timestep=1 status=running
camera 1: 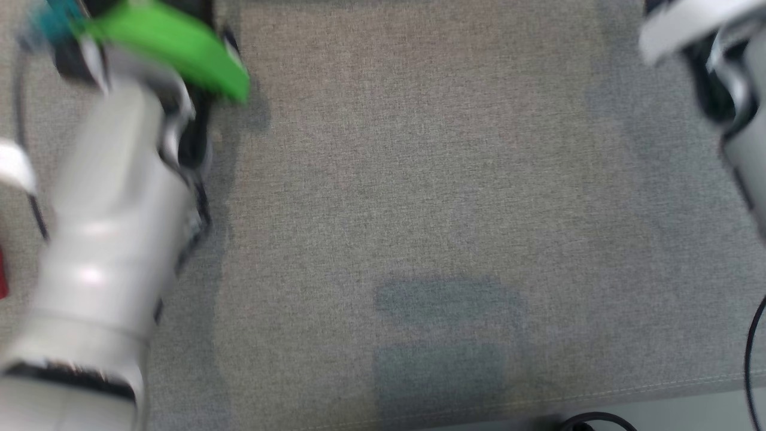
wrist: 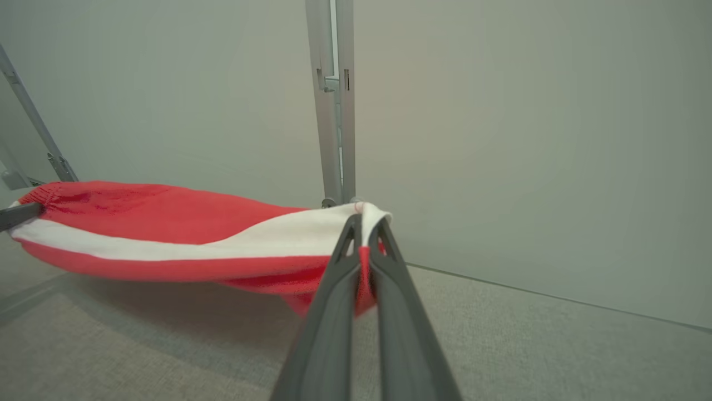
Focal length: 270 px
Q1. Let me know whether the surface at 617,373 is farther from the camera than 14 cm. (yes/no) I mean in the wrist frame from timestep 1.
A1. yes

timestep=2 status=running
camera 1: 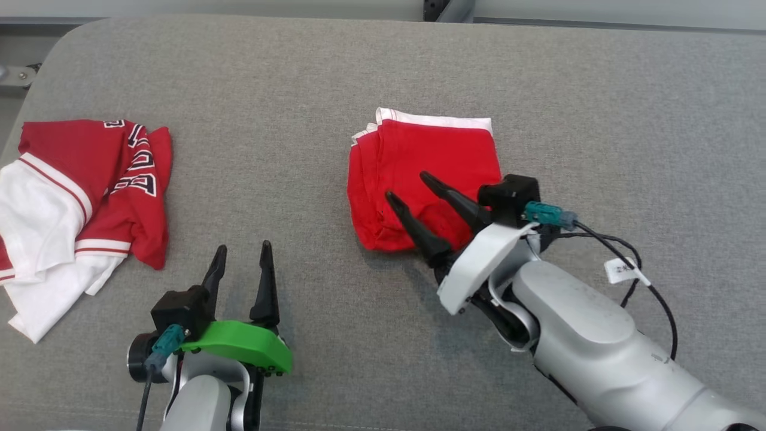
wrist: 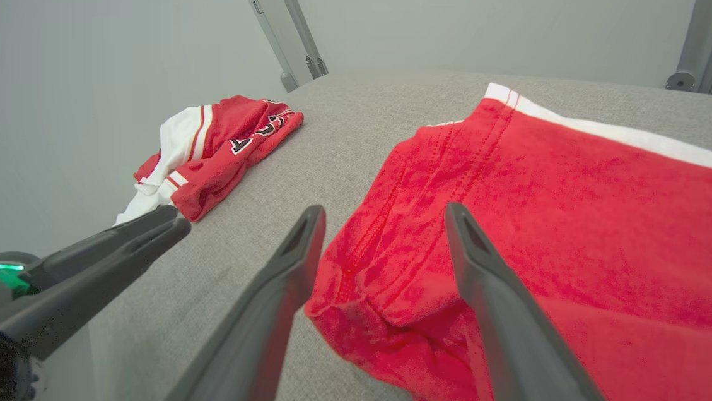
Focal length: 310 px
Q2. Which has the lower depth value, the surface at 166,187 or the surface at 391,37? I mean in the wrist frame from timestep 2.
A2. the surface at 166,187

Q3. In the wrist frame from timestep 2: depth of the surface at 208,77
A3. 98.7 cm

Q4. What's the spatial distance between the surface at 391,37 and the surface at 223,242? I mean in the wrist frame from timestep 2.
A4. 73.6 cm

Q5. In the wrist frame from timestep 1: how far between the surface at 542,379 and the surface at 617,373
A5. 6.9 cm

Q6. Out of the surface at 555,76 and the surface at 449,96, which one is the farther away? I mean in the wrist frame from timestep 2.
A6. the surface at 555,76

